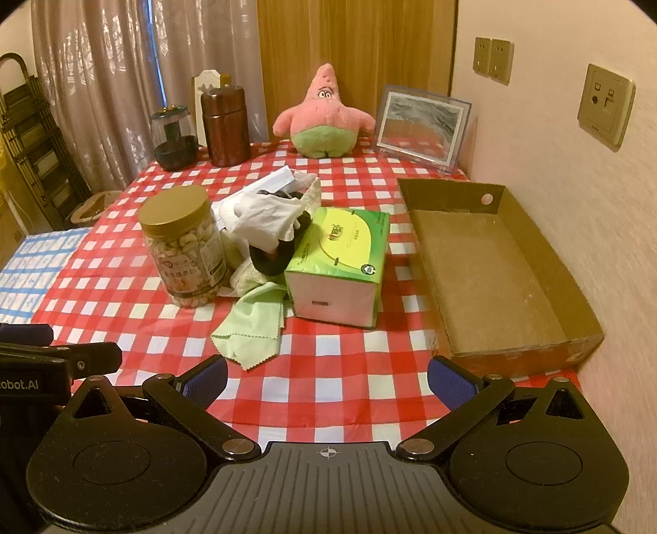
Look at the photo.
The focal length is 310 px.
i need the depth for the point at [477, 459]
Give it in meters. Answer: 0.053 meters
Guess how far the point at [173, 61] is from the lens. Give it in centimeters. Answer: 121.8 centimeters
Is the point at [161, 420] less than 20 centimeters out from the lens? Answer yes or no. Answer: Yes
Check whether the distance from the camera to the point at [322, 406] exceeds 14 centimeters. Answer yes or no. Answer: Yes
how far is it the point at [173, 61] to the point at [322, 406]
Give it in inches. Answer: 72.9 inches
